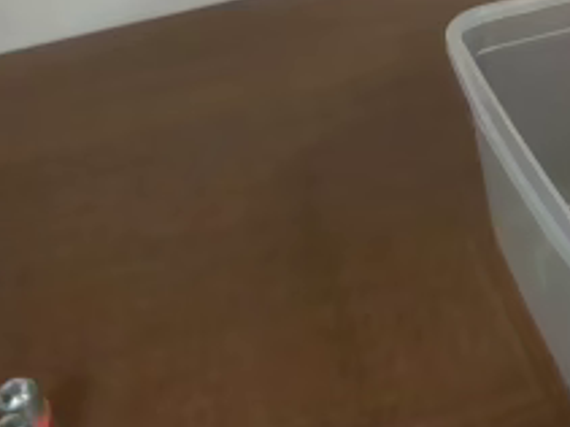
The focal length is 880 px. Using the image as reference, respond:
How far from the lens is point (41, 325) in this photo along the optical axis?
0.386 meters

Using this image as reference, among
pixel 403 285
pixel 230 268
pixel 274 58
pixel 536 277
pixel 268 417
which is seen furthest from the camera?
pixel 274 58

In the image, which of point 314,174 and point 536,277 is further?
point 314,174

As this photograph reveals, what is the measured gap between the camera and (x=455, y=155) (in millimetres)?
420

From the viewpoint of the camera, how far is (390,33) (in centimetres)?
53.2

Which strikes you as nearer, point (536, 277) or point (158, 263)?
point (536, 277)

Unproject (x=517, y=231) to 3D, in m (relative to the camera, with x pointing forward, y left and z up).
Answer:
(0.296, -0.079, -0.006)

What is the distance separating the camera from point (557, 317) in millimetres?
280

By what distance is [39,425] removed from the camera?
1.046 feet

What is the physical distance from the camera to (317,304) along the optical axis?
1.185ft

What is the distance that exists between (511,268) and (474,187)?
2.58 inches

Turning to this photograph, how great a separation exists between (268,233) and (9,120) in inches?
8.64

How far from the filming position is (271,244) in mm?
397

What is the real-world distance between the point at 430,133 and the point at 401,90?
49 millimetres

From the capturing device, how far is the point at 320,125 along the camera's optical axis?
0.466 meters

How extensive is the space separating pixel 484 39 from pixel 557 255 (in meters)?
0.107

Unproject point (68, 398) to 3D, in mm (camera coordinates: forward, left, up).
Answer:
(349, 82, -69)

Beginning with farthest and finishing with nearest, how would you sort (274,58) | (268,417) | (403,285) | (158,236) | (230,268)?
(274,58)
(158,236)
(230,268)
(403,285)
(268,417)

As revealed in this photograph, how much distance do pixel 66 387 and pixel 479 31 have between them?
0.208m

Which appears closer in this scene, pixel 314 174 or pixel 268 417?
pixel 268 417

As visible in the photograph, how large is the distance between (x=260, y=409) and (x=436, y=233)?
0.359ft

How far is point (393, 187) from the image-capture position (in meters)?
0.411

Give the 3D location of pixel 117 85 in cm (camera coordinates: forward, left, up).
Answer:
(55.0, 10.4, 8.1)
